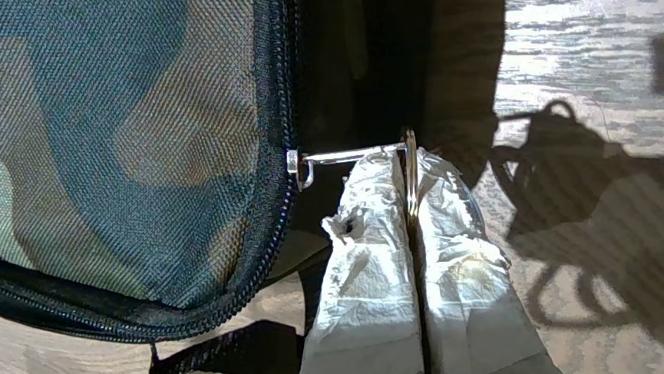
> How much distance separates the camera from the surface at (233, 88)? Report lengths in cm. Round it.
13 cm
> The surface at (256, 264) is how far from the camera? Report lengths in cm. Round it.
14 cm
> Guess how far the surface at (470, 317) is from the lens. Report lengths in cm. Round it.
8 cm
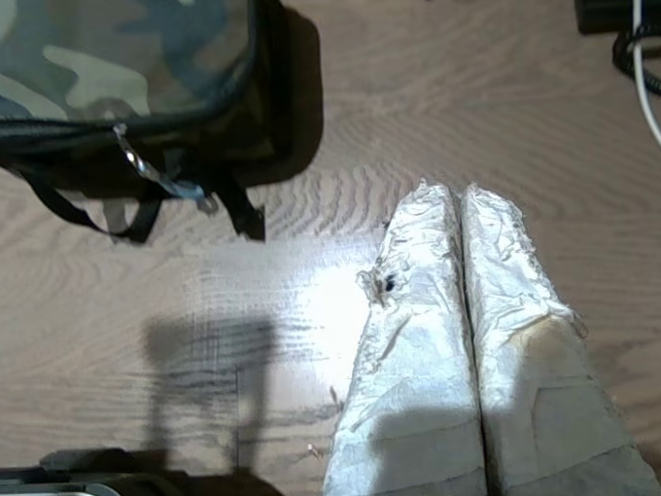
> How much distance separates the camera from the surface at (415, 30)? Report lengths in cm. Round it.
70 cm
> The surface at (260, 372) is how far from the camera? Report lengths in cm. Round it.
65 cm
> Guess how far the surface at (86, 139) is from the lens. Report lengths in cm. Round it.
57 cm
